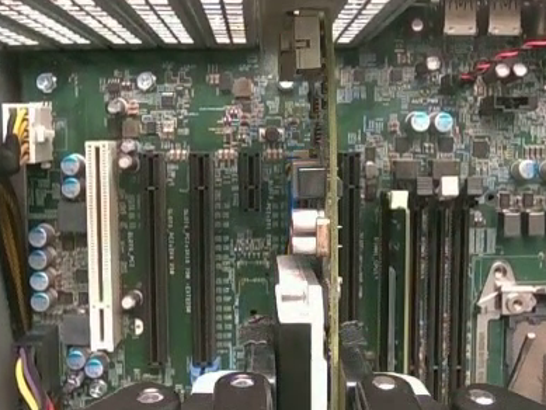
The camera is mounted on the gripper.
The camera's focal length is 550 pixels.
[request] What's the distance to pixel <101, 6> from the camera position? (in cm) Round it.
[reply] 15
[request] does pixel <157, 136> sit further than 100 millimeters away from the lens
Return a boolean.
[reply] true
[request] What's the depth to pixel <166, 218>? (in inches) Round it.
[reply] 9
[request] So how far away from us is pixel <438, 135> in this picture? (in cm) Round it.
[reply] 23
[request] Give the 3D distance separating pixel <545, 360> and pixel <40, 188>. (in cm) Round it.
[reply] 23
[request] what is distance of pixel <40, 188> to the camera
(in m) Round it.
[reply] 0.23
